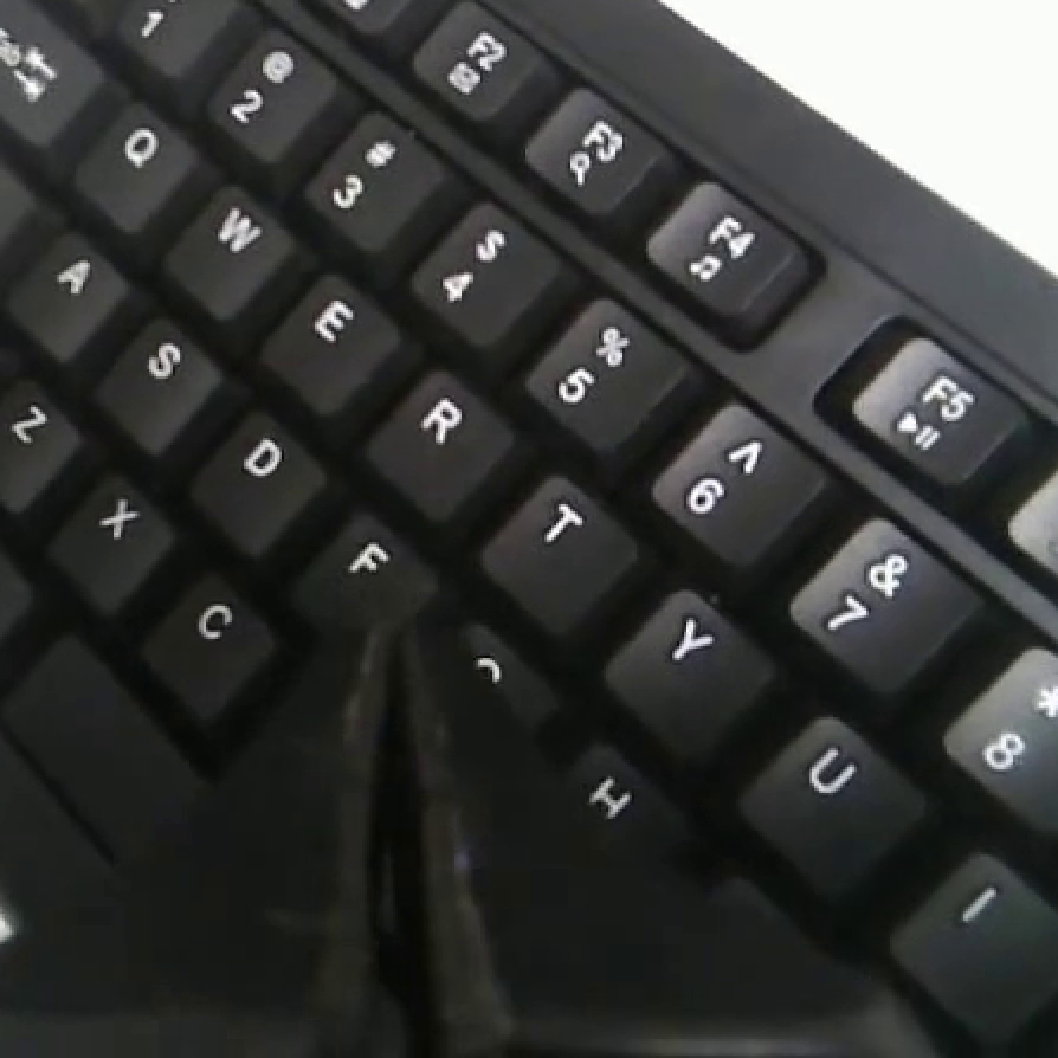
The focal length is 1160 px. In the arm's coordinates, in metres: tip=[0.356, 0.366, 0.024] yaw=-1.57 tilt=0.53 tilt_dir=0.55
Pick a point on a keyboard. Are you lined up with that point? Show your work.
Keyboard: pixel (280, 282)
Going straight down, the gripper lands at: (432, 741)
Gap right in the image ≈ -0.021 m
Gap up in the image ≈ 0.056 m
Image right, in the arm's axes = (cos(yaw), sin(yaw)) = (cos(-1.57), sin(-1.57)) = (0.001, -1.000)
Image up, in the arm's axes = (-sin(yaw), cos(yaw)) = (1.000, 0.001)
Move = gap right × image right + gap up × image up = -0.021 × (0.001, -1.000) + 0.056 × (1.000, 0.001) = (0.056, 0.021) m
Goal = tip + move = (0.356, 0.366) + (0.056, 0.021) = (0.412, 0.387) m
Distance to move = √(0.056² + 0.021²) = 0.060 m
Lined up (within 0.02 m)? 0.060 ≥ 0.02, so no
